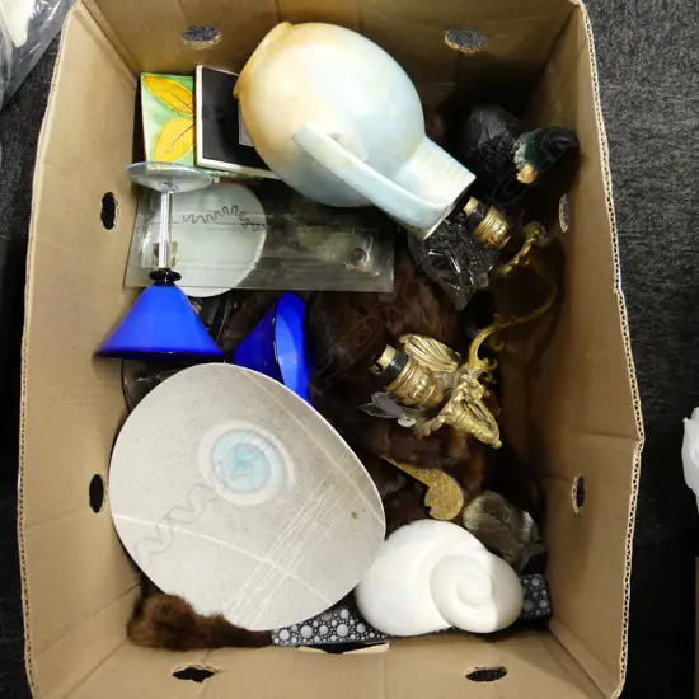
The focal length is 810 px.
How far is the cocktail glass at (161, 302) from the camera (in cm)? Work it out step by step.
Edge pixels: (159, 163), (159, 359)
Actual size ~ 16.2 cm
Size in pixels = 359 - 163 = 196 px
Depth = focal length * actual size / size in pixels = 810 * 16.2 / 196 = 66.9 cm
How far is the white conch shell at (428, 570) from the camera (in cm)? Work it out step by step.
Edge pixels: (354, 589), (522, 589)
Actual size ~ 13.6 cm
Size in pixels = 522 - 354 = 168 px
Depth = focal length * actual size / size in pixels = 810 * 13.6 / 168 = 65.6 cm
